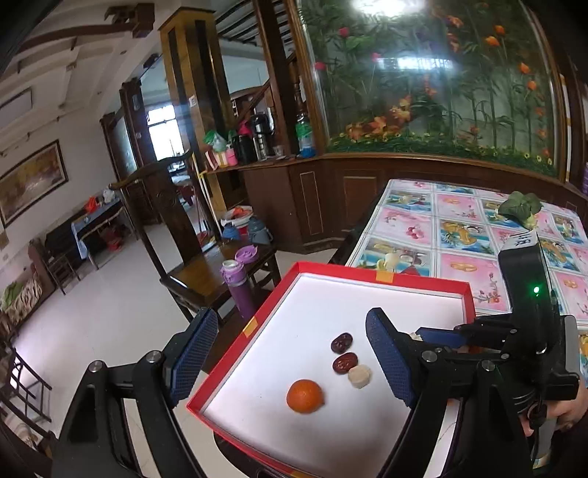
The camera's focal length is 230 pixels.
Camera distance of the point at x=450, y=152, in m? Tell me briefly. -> The depth of the point at x=450, y=152 is 1.049 m.
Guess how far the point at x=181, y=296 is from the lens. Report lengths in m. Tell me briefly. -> The camera sees the point at x=181, y=296 at a depth of 0.825 m.
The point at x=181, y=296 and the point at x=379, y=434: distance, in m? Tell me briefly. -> The distance separating the point at x=181, y=296 and the point at x=379, y=434 is roughly 0.861 m.
